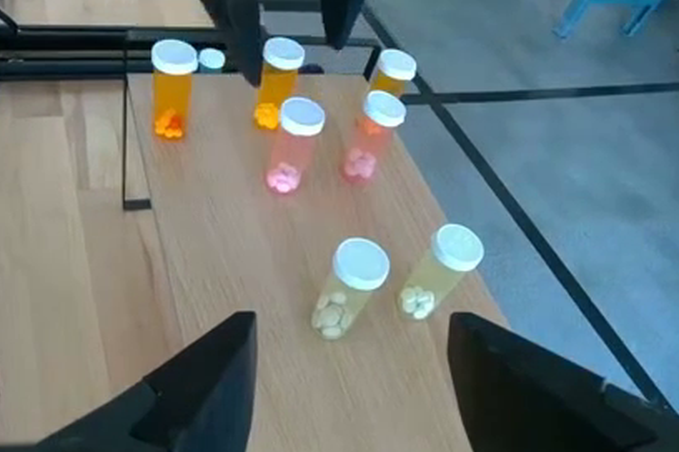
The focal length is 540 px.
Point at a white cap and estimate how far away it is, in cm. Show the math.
Location: (361, 263)
Opposite edges: (333, 264), (388, 264)
Apparent size = 388 - 333 = 55 px
Physical size ≈ 2.7 cm
Distance = focal length * physical size / apparent size = 540 * 2.7 / 55 = 26.5 cm
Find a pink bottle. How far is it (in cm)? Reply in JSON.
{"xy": [300, 112], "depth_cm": 31.6}
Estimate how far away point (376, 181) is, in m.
0.385
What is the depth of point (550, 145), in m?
2.292
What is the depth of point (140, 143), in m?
0.356
